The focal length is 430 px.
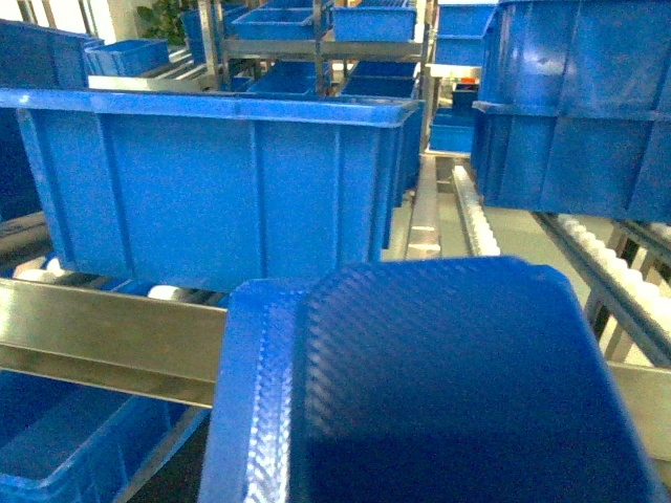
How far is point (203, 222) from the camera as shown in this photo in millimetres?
360

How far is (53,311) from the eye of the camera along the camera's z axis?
0.376 m

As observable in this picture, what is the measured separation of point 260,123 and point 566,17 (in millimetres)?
525

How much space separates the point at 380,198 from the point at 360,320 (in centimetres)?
27.2

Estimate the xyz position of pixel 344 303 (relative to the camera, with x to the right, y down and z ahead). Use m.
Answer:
(0.000, 0.007, 0.071)

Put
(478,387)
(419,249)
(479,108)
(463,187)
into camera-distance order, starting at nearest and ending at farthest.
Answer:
(478,387) < (419,249) < (479,108) < (463,187)

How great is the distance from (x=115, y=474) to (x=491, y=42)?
991mm

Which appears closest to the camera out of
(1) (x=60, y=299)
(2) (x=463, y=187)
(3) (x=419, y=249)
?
(1) (x=60, y=299)

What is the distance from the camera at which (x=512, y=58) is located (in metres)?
0.636

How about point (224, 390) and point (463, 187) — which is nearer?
point (224, 390)

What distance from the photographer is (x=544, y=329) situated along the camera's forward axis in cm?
6.7

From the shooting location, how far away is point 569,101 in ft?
2.076

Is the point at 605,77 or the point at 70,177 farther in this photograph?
the point at 605,77

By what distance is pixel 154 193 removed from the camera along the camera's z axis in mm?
360

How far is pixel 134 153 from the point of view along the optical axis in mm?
350

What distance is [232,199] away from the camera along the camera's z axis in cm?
34.6

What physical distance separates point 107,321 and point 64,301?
4.2cm

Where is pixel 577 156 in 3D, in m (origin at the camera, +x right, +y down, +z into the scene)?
(0.362, -0.164, 0.658)

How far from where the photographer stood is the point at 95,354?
0.377 metres

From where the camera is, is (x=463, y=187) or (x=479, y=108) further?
(x=463, y=187)

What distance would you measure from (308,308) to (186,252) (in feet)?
1.093

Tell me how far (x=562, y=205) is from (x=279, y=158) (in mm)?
546

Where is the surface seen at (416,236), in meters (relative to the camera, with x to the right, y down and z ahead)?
(0.086, -0.030, 0.509)
